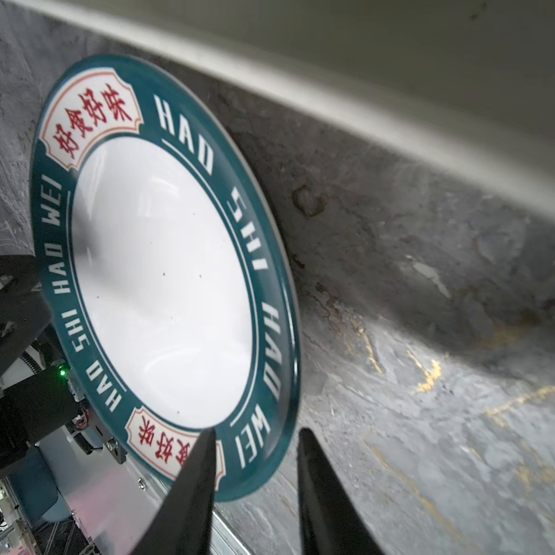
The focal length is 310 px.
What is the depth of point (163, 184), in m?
0.125
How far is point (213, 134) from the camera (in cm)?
8.9
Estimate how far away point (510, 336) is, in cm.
9.3
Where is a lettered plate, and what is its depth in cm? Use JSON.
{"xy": [165, 270], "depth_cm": 14.1}
